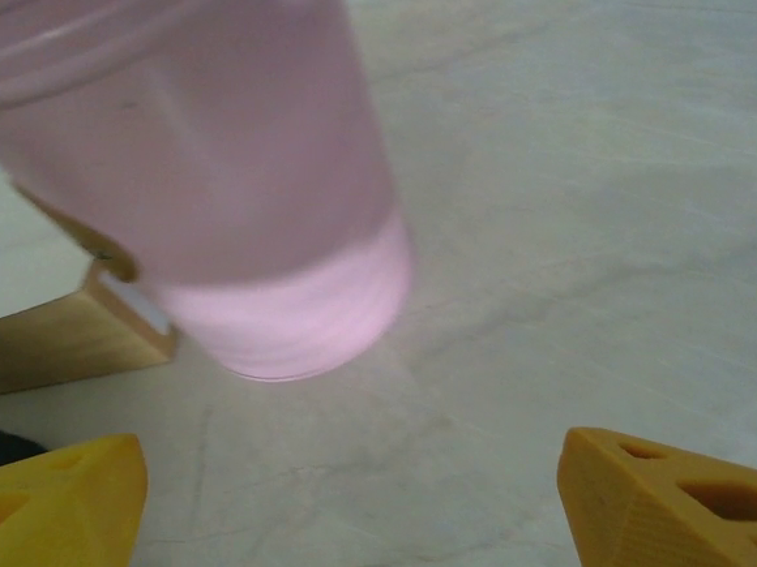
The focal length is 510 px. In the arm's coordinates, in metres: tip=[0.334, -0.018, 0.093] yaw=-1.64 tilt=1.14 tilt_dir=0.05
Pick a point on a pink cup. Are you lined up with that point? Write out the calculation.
Pink cup: pixel (219, 175)
Spot straight below the gripper: (416, 543)
Offset right in the picture ≈ -0.025 m
Offset up in the picture ≈ 0.060 m
Picture right, in the arm's axes = (cos(yaw), sin(yaw)) = (cos(-1.64), sin(-1.64)) = (-0.069, -0.998)
Picture up, in the arm's axes = (-sin(yaw), cos(yaw)) = (0.998, -0.069)
Move = offset right · picture right + offset up · picture up = -0.025 · (-0.069, -0.998) + 0.060 · (0.998, -0.069) = (0.062, 0.021) m
Goal = tip + move = (0.334, -0.018) + (0.062, 0.021) = (0.396, 0.003) m
Length of the move = √(0.062² + 0.021²) = 0.065 m
Lined up (within 0.02 m)? 0.065 ≥ 0.02, so no
